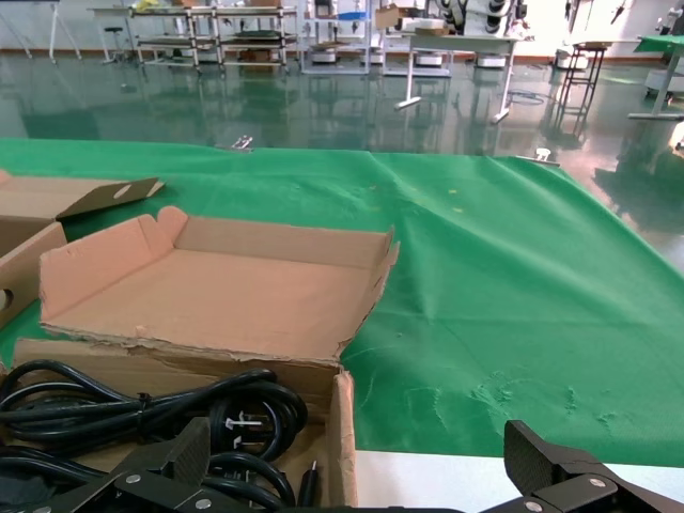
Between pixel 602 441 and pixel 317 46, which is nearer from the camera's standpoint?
pixel 602 441

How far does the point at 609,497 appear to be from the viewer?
94 millimetres

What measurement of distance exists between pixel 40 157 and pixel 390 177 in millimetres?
586

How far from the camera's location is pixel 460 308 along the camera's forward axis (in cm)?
36.5

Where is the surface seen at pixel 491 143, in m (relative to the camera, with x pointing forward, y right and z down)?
(2.930, 1.031, -0.804)

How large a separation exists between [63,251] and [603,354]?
0.423 metres

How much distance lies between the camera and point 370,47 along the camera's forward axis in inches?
183.16

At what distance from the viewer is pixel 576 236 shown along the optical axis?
0.472 meters

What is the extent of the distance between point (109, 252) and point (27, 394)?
13.7cm

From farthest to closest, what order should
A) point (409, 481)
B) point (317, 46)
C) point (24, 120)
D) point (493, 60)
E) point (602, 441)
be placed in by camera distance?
point (317, 46) → point (493, 60) → point (24, 120) → point (602, 441) → point (409, 481)

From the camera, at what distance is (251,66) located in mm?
5057

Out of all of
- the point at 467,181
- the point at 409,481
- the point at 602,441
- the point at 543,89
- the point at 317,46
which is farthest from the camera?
the point at 317,46

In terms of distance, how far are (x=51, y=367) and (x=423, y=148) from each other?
2855mm

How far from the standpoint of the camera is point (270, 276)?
392mm

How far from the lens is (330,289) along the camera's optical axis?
367 millimetres

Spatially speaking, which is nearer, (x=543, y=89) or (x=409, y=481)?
(x=409, y=481)

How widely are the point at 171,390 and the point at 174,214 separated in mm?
241

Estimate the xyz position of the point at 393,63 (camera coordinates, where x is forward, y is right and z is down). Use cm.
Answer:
(472.4, 56.3, -220.6)

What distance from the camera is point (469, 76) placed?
14.482 ft

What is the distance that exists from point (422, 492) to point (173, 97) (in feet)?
14.919

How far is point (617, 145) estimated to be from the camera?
2.844 metres

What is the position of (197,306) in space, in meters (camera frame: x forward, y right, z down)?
(0.333, -0.117, 0.038)

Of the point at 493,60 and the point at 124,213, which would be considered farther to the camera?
the point at 493,60
